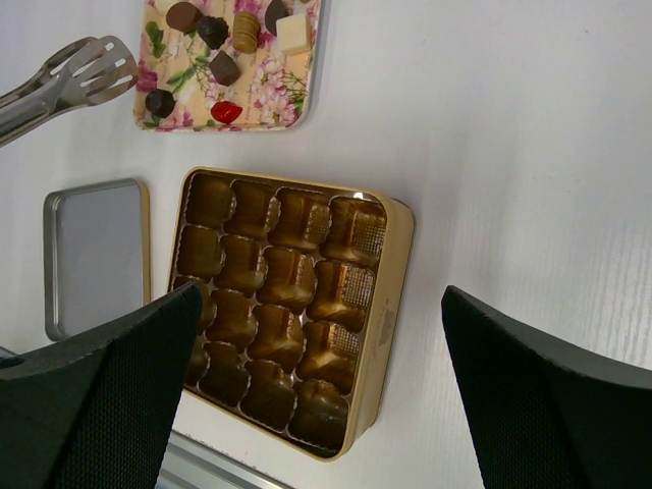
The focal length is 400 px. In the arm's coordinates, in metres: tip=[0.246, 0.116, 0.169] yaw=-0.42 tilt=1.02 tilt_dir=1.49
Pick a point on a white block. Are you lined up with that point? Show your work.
White block: at (292, 30)
Where the gripper would land if it went straight down: (426, 280)
Offset right in the image ~ -0.099 m
Offset up in the image ~ 0.200 m
Image right, in the arm's axes = (cos(yaw), sin(yaw)) = (cos(-0.42), sin(-0.42)) = (0.913, -0.408)
Image up, in the arm's axes = (-sin(yaw), cos(yaw)) = (0.408, 0.913)
Move = offset right * image right + offset up * image up = -0.099 * (0.913, -0.408) + 0.200 * (0.408, 0.913) = (-0.009, 0.223) m
New position = tip + move = (0.246, 0.116) + (-0.009, 0.223) = (0.237, 0.339) m
Distance to move = sqrt((-0.009)**2 + 0.223**2) = 0.223 m
Lined up (within 0.02 m)? 0.223 >= 0.02, so no
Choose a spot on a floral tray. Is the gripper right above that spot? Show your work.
Floral tray: at (272, 87)
Where the gripper would land if it went straight down: (426, 280)
Offset right in the image ~ -0.131 m
Offset up in the image ~ 0.166 m
Image right, in the arm's axes = (cos(yaw), sin(yaw)) = (cos(-0.42), sin(-0.42)) = (0.913, -0.408)
Image up, in the arm's axes = (-sin(yaw), cos(yaw)) = (0.408, 0.913)
Move = offset right * image right + offset up * image up = -0.131 * (0.913, -0.408) + 0.166 * (0.408, 0.913) = (-0.052, 0.205) m
New position = tip + move = (0.246, 0.116) + (-0.052, 0.205) = (0.194, 0.321) m
Distance to move = sqrt((-0.052)**2 + 0.205**2) = 0.211 m
Lined up (within 0.02 m)? 0.211 >= 0.02, so no
